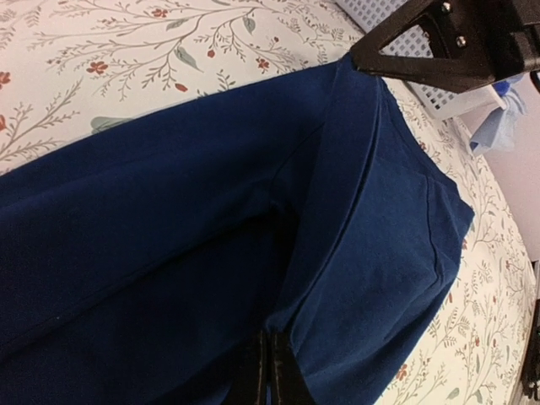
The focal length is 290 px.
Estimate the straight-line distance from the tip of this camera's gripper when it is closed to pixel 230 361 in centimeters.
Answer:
5.3

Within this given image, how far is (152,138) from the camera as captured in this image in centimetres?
15.6

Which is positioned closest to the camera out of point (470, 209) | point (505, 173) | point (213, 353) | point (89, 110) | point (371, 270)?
point (213, 353)

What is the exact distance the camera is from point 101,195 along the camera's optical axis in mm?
124

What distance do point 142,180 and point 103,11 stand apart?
177mm

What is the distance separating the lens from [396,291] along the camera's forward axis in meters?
0.186

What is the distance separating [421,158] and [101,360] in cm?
32.9

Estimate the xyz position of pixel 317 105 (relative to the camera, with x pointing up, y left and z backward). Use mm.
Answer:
(76, -41, -226)

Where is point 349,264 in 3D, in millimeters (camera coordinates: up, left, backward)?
(-43, -54, -181)

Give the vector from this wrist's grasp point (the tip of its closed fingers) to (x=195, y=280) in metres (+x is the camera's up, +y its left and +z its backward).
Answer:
(0.010, 0.037, -0.046)

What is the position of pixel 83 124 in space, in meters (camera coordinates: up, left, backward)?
(0.045, 0.111, -0.146)

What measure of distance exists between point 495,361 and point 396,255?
0.247m

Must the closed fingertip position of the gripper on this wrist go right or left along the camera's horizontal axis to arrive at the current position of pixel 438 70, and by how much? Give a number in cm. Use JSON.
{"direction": "right", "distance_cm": 9.1}

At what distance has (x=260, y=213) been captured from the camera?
0.166 m

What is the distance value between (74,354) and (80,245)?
53 mm

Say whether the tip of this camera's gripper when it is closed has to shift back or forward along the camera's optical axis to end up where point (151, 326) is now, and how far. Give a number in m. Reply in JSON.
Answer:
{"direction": "forward", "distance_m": 0.027}

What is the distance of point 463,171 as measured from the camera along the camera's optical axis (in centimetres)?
34.9

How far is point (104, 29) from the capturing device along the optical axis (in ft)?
0.581

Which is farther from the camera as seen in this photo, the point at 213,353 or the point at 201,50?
the point at 201,50

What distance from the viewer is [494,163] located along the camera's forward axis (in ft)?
1.433

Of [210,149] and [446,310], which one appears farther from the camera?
[446,310]

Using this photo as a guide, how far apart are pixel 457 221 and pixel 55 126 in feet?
1.188

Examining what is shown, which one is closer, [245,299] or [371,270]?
[245,299]

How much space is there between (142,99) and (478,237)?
40.0 centimetres

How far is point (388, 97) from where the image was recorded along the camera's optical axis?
0.987 feet

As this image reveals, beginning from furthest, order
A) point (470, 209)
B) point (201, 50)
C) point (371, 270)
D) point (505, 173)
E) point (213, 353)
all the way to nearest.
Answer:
point (505, 173)
point (470, 209)
point (201, 50)
point (371, 270)
point (213, 353)

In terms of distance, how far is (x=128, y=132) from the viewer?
151 mm
